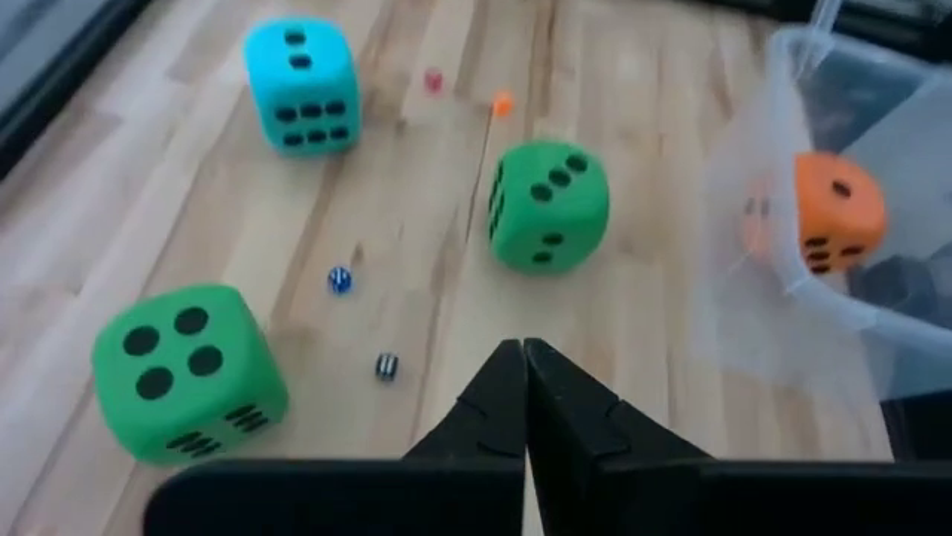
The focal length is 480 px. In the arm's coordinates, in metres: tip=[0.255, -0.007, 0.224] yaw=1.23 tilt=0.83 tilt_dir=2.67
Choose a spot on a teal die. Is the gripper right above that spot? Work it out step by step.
Teal die: pixel (302, 72)
Going straight down, the gripper lands at: (443, 463)
Offset right in the image ≈ -0.123 m
Offset up in the image ≈ 0.266 m
Image right, in the arm's axes = (cos(yaw), sin(yaw)) = (cos(1.23), sin(1.23)) = (0.334, 0.942)
Image up, in the arm's axes = (-sin(yaw), cos(yaw)) = (-0.942, 0.334)
Move = offset right * image right + offset up * image up = -0.123 * (0.334, 0.942) + 0.266 * (-0.942, 0.334) = (-0.292, -0.027) m
Goal = tip + move = (0.255, -0.007) + (-0.292, -0.027) = (-0.037, -0.034) m
Distance to move = sqrt((-0.292)^2 + (-0.027)^2) = 0.293 m
Lined up (within 0.02 m)? 0.293 >= 0.02, so no
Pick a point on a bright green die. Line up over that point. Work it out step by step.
Bright green die: pixel (186, 377)
Going straight down, the gripper lands at: (443, 463)
Offset right in the image ≈ -0.142 m
Offset up in the image ≈ 0.031 m
Image right, in the arm's axes = (cos(yaw), sin(yaw)) = (cos(1.23), sin(1.23)) = (0.334, 0.942)
Image up, in the arm's axes = (-sin(yaw), cos(yaw)) = (-0.942, 0.334)
Move = offset right * image right + offset up * image up = -0.142 * (0.334, 0.942) + 0.031 * (-0.942, 0.334) = (-0.077, -0.123) m
Goal = tip + move = (0.255, -0.007) + (-0.077, -0.123) = (0.178, -0.130) m
Distance to move = sqrt((-0.077)^2 + (-0.123)^2) = 0.145 m
Lined up before moving (within 0.02 m)? 0.145 >= 0.02, so no
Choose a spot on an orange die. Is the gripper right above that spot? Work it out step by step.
Orange die: pixel (841, 203)
Going straight down, the gripper lands at: (443, 463)
Offset right in the image ≈ 0.302 m
Offset up in the image ≈ 0.190 m
Image right, in the arm's axes = (cos(yaw), sin(yaw)) = (cos(1.23), sin(1.23)) = (0.334, 0.942)
Image up, in the arm's axes = (-sin(yaw), cos(yaw)) = (-0.942, 0.334)
Move = offset right * image right + offset up * image up = 0.302 * (0.334, 0.942) + 0.190 * (-0.942, 0.334) = (-0.078, 0.348) m
Goal = tip + move = (0.255, -0.007) + (-0.078, 0.348) = (0.177, 0.341) m
Distance to move = sqrt((-0.078)^2 + 0.348^2) = 0.357 m
Lined up (within 0.02 m)? 0.357 >= 0.02, so no
